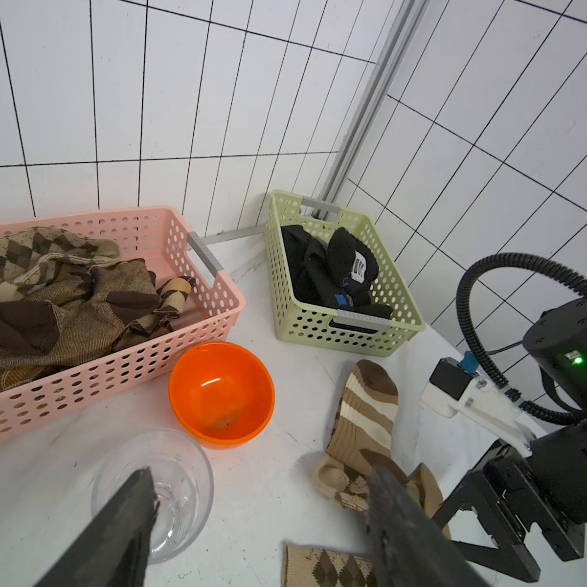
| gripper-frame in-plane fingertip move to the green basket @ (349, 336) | 146 mm right and 179 mm down. |
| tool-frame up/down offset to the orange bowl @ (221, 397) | 181 mm down. |
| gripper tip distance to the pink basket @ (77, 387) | 266 mm. |
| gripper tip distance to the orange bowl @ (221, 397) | 291 mm. |
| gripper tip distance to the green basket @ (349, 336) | 411 mm. |
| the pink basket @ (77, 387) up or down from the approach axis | Down. |
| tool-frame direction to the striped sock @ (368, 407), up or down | Down. |
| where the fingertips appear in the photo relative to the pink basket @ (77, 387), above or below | Below. |
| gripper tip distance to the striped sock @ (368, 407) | 381 mm. |
